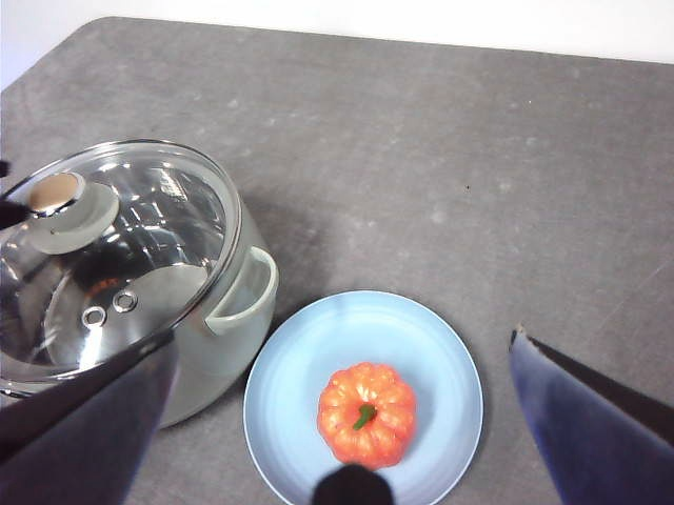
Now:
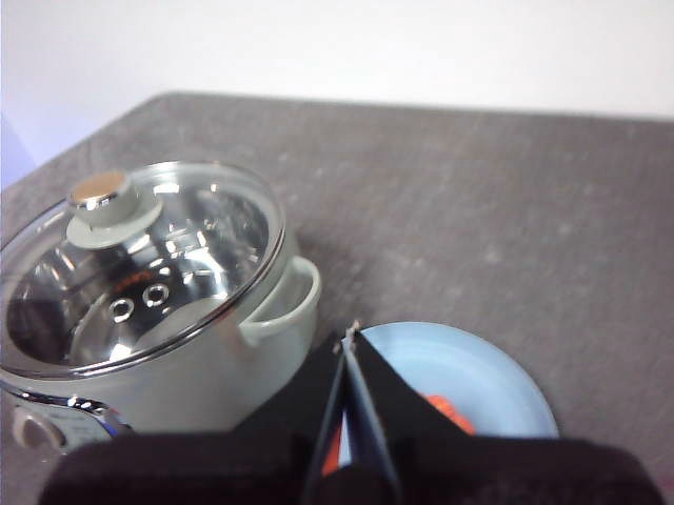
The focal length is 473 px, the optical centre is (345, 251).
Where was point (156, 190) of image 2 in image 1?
[106, 169]
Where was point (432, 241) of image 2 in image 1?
[383, 200]
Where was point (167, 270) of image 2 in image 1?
[126, 245]
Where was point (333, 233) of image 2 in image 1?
[288, 192]
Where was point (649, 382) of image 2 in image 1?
[563, 335]
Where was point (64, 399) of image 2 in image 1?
hidden
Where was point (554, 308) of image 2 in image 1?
[489, 268]
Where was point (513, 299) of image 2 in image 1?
[454, 259]
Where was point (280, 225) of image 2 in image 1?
[237, 216]
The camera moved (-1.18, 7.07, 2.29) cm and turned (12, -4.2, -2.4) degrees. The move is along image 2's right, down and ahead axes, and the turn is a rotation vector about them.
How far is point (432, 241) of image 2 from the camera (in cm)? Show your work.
Match in image 1: (383, 200)
Lens distortion: small
Without the rotation = (383, 200) rotated by (-12, 4.2, 2.4) degrees = (418, 302)
Parallax in y = 302 - 241 = 61 px
Pixels from centre = 302 - 251 = 51 px
Depth = (focal length * move down - pixels from centre * move ahead) / parallax = (473 * 7.07 - 51 * 2.29) / 61 = (3344.11 - 116.79) / 61 = 3227.32 / 61 = 52.9 cm
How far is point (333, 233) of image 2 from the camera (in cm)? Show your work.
Match in image 1: (288, 192)
Lens distortion: small
Without the rotation = (288, 192) rotated by (-12, 4.2, 2.4) degrees = (324, 290)
Parallax in y = 290 - 233 = 57 px
Pixels from centre = 290 - 251 = 39 px
Depth = (focal length * move down - pixels from centre * move ahead) / parallax = (473 * 7.07 - 39 * 2.29) / 57 = (3344.11 - 89.31) / 57 = 3254.8 / 57 = 57.1 cm
